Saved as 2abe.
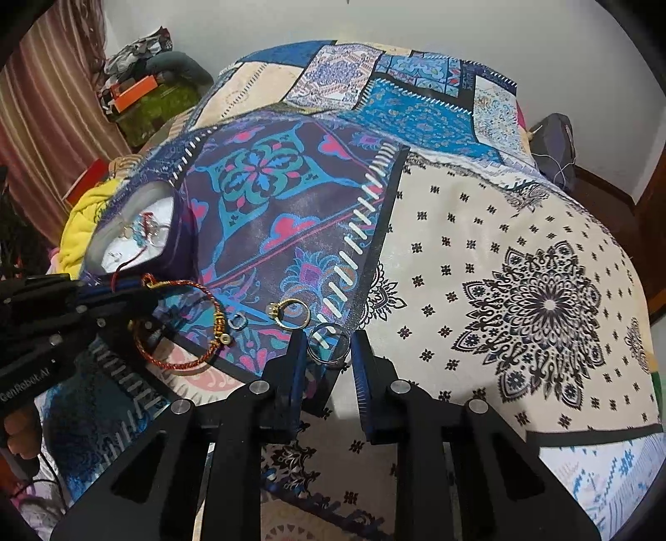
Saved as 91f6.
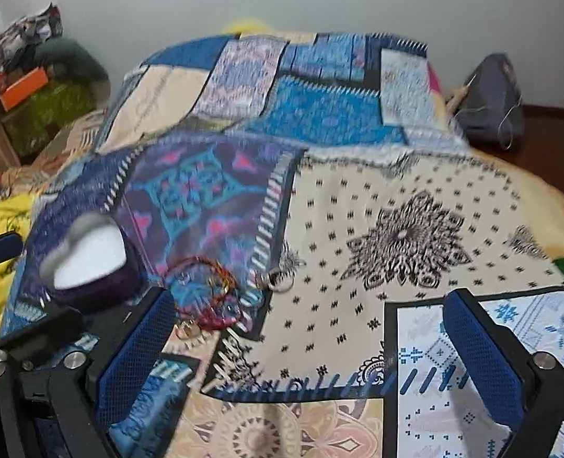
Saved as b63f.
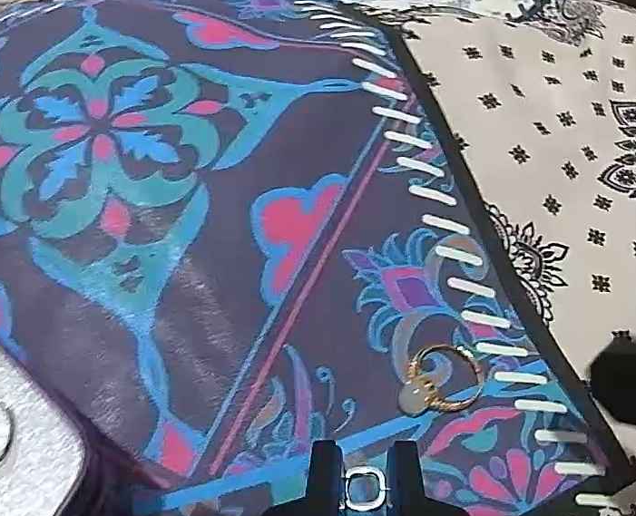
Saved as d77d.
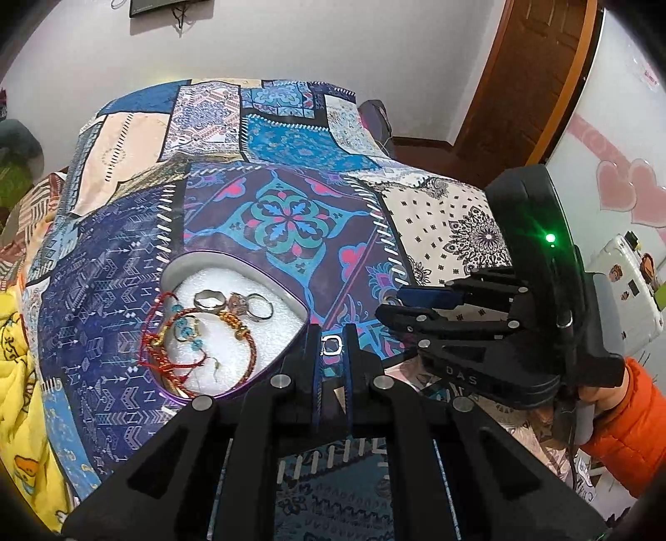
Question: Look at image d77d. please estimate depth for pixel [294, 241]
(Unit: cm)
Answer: 21.0 centimeters.

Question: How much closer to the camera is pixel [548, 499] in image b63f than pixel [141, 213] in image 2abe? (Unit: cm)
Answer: 6.2 centimeters.

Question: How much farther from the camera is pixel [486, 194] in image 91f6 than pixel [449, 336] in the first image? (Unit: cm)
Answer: 12.1 centimeters.

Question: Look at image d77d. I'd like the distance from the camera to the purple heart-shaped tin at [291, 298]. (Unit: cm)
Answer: 16.2 centimeters.

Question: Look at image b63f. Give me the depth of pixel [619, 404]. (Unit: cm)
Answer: 10.0 centimeters.

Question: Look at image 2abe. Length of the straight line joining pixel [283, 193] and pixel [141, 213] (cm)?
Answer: 13.1 centimeters.

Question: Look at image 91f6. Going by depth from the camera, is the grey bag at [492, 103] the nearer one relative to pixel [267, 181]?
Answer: Nope.

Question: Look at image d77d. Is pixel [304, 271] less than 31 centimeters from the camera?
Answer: Yep.

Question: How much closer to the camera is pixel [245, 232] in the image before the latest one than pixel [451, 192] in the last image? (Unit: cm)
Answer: 16.8 centimeters.

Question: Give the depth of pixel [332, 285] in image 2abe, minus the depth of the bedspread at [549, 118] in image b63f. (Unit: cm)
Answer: -4.2 centimeters.

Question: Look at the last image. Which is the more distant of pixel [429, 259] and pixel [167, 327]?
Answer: Pixel [429, 259].

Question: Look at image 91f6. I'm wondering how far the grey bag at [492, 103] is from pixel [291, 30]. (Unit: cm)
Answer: 95.5 centimeters.

